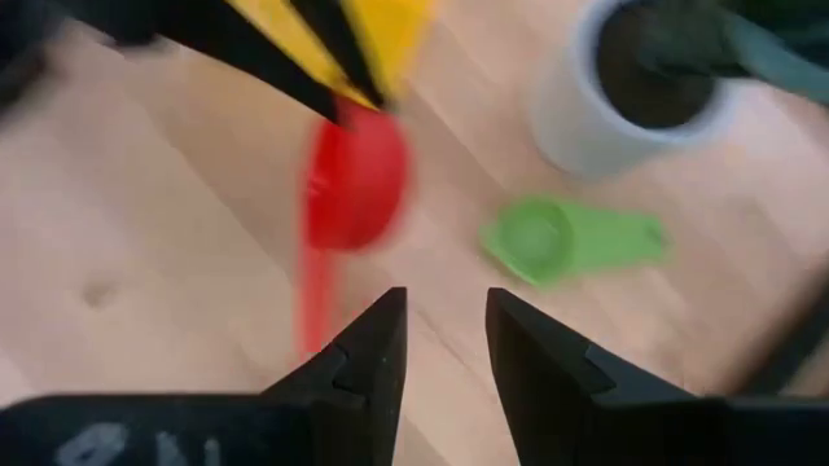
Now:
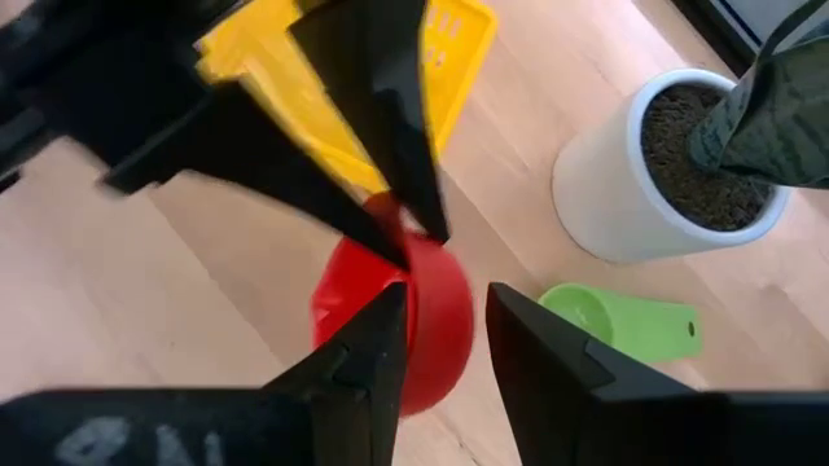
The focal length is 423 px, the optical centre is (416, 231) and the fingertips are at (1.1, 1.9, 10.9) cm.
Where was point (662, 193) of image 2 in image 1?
[611, 100]
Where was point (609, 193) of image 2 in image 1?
[566, 105]
